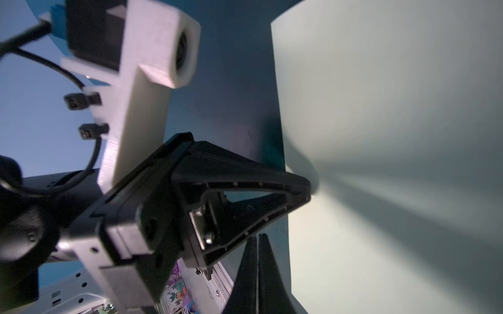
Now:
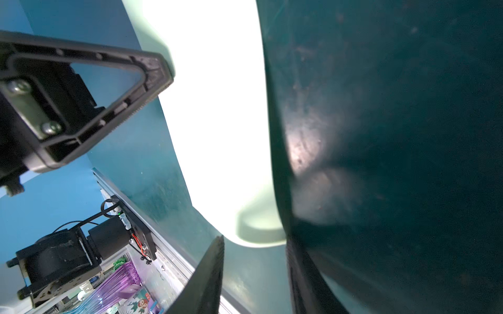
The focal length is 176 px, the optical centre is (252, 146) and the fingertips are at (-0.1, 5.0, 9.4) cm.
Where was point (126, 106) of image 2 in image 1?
[267, 220]
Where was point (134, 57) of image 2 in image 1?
[288, 185]
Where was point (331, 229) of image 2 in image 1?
out of view
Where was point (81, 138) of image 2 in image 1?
[228, 247]
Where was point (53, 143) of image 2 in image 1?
[210, 251]
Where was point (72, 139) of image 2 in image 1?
[222, 248]
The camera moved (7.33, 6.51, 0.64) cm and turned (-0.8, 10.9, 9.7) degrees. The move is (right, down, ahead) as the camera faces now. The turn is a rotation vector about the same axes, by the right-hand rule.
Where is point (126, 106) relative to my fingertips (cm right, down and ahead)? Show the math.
Match in image 1: (267, 220)
Lens distortion: small
With the camera's turn undone = (267, 220) rotated by (0.8, -10.9, -9.7) degrees = (246, 216)
Parallax in x = 246 - 126 = 120 px
Pixels from centre = 246 - 252 = -6 px
Depth = (focal length * move right - pixels from centre * move ahead) / parallax = (176 * 7.33 - (-6) * 0.64) / 120 = (1290.08 - (-3.84)) / 120 = 1293.92 / 120 = 10.8 cm
Right of the camera ≈ -7.8 cm
Down from the camera ≈ -2.3 cm
Offset = (right, down, depth) - fingertips = (-7.8, -2.3, 10.8) - (-0.1, 5.0, 9.4) = (-7.7, -7.3, 1.4) cm
Between the fingers? no
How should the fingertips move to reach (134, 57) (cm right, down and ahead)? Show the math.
Match in image 1: (288, 185)
Lens distortion: small
With the camera's turn undone = (288, 185) rotated by (0.8, -10.9, -9.7) degrees = (260, 178)
Parallax in x = 260 - 134 = 126 px
Pixels from centre = 260 - 252 = 8 px
Depth = (focal length * move right - pixels from centre * move ahead) / parallax = (176 * 7.33 - 8 * 0.64) / 126 = (1290.08 - 5.12) / 126 = 1284.96 / 126 = 10.2 cm
Right of the camera ≈ -6.8 cm
Down from the camera ≈ -4.8 cm
Offset = (right, down, depth) - fingertips = (-6.8, -4.8, 10.2) - (-0.1, 5.0, 9.4) = (-6.7, -9.8, 0.8) cm
Between the fingers? no
